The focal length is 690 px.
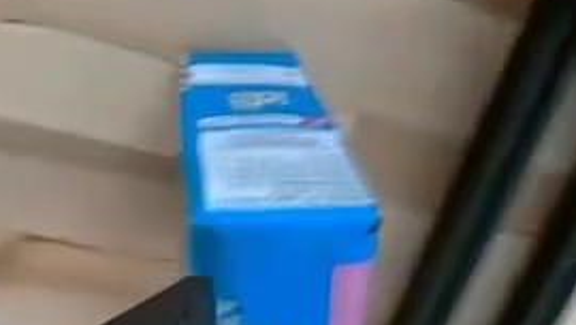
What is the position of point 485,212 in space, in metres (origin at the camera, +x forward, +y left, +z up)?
(0.284, -0.083, -0.021)

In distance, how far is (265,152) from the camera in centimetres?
17.2

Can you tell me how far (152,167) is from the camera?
0.879 ft

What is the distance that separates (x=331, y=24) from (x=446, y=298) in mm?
131

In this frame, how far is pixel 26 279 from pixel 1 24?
102 mm

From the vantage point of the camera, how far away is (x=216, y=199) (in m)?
0.151

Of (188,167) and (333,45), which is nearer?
(188,167)

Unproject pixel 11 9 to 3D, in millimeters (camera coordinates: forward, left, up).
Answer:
(235, 90, 50)

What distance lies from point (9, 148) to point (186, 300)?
184 mm

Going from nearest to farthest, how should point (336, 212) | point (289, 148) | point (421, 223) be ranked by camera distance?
point (336, 212) → point (289, 148) → point (421, 223)

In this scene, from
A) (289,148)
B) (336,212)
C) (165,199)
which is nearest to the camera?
(336,212)

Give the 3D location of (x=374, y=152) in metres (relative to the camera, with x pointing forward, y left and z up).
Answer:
(0.281, -0.036, 0.004)

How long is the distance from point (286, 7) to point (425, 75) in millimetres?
62

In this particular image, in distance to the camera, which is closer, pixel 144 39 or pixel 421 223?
pixel 144 39

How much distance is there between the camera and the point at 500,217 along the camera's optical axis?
11.26 inches

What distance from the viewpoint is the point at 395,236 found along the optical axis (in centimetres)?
30.2

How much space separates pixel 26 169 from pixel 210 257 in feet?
0.456

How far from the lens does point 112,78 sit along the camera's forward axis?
250 millimetres

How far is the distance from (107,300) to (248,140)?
0.144m

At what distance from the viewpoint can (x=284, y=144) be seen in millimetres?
178

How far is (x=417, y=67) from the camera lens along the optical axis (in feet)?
0.876

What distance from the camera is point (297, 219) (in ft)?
0.485
